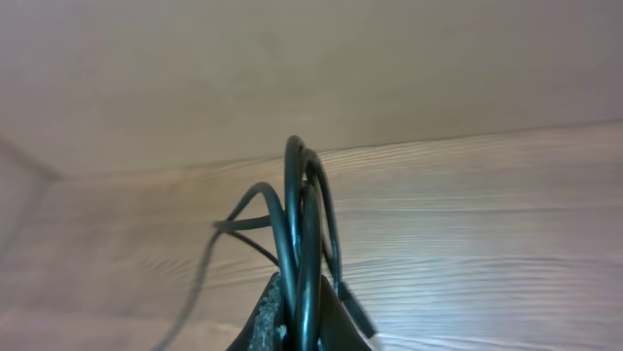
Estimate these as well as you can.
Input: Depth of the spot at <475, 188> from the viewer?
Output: Approx. 58.2 cm.
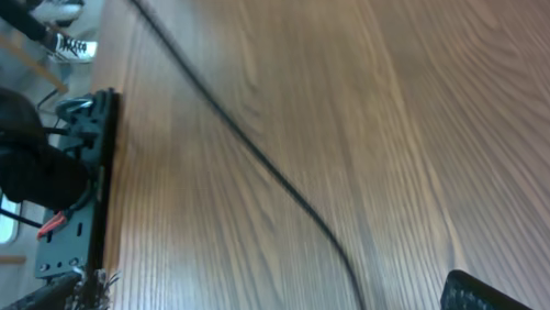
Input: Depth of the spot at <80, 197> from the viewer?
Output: Approx. 40.4 cm.
